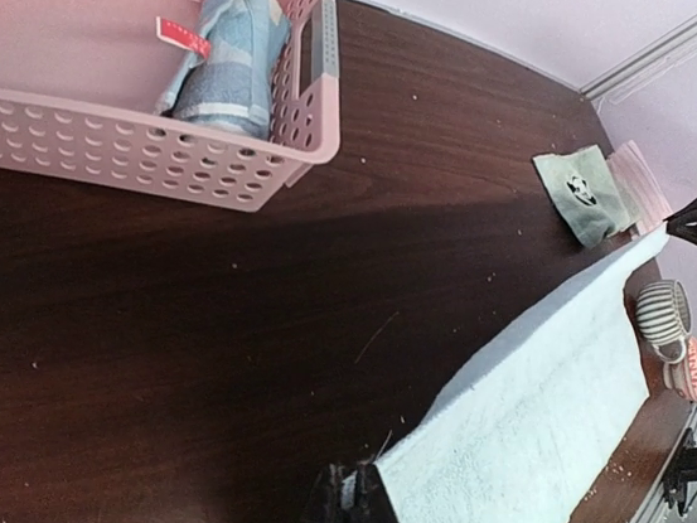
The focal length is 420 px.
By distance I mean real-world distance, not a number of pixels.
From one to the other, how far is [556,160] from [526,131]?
6.0 cm

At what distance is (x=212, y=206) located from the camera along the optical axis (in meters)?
0.254

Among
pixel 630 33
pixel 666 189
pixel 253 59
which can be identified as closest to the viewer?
pixel 253 59

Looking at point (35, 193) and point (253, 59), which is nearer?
point (35, 193)

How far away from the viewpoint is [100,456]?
0.572ft

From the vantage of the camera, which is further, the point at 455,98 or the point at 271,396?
the point at 455,98

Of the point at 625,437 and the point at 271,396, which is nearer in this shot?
the point at 271,396

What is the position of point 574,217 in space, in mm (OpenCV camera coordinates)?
(292, -57, 494)

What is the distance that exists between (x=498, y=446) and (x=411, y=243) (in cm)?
18.0

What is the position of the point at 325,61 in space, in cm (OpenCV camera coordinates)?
(-1.3, -11.6, 22.7)

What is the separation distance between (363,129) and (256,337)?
0.660 ft

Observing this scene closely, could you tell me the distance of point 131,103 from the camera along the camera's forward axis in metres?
0.240

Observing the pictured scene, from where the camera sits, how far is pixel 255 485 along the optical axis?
212mm

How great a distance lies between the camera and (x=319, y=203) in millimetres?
299

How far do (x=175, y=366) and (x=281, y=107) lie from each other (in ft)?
0.567

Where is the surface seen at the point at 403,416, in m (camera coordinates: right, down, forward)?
(0.039, 0.107, 0.279)

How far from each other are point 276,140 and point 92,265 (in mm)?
134

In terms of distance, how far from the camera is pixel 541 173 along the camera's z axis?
1.648 feet

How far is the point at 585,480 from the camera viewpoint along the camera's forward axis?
0.369 metres

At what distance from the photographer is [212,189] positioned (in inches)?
9.02

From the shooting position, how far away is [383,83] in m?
0.388

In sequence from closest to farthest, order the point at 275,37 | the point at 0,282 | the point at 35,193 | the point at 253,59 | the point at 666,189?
the point at 0,282
the point at 35,193
the point at 253,59
the point at 275,37
the point at 666,189

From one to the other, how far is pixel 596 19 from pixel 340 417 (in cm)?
74.6
